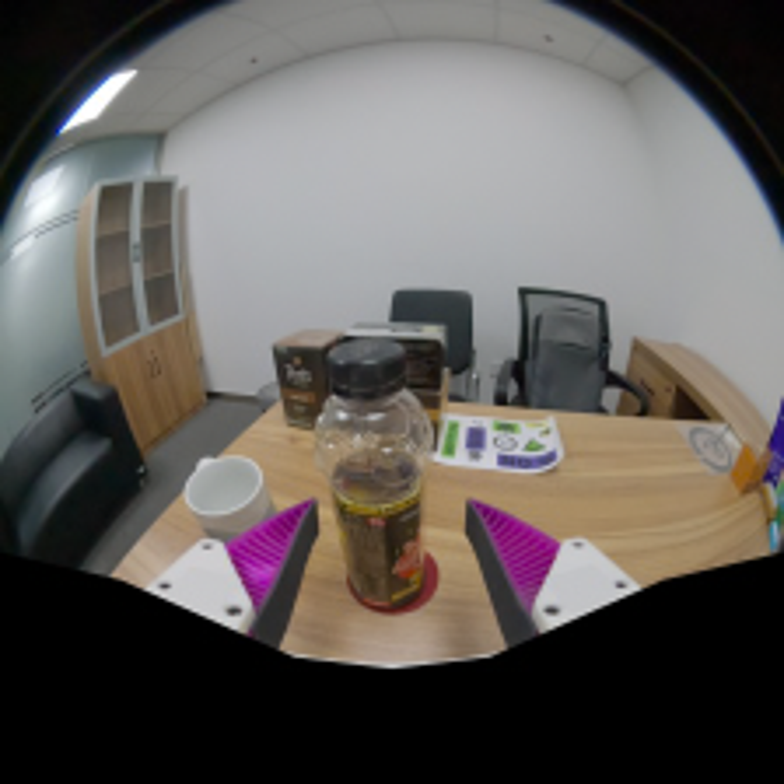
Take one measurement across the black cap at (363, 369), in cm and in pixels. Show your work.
True size ~ 3.4 cm
Edges: (330, 369), (404, 369)
Apparent size = 404 - 330 = 74 px
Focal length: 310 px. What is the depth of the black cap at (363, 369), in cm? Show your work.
Depth = focal length * true size / apparent size = 310 * 3.4 / 74 = 14.2 cm
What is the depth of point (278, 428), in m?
0.509
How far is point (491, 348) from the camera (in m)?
1.595
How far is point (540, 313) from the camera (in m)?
1.086
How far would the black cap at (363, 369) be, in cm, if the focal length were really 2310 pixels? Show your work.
Depth = focal length * true size / apparent size = 2310 * 3.4 / 74 = 106.1 cm
